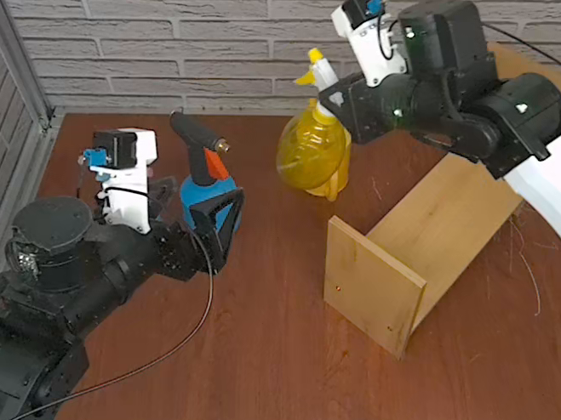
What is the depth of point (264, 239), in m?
1.039
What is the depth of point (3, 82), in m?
1.135
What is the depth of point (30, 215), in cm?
46.2
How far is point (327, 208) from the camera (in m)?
1.084
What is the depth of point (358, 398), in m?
0.880
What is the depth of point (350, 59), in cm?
116.7
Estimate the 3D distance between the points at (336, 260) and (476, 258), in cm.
24.5
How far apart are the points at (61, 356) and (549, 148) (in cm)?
41.1
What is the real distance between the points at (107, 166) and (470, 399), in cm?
63.0
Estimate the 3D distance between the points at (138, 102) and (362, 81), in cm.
75.1
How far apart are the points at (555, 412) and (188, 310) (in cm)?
55.7
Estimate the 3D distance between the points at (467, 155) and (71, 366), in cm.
36.1
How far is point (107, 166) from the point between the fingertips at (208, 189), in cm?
13.8
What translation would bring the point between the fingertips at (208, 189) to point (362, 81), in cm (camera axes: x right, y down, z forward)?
15.8, -11.0, -1.8
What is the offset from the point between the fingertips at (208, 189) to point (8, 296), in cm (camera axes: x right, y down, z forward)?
-12.4, 7.7, -17.7
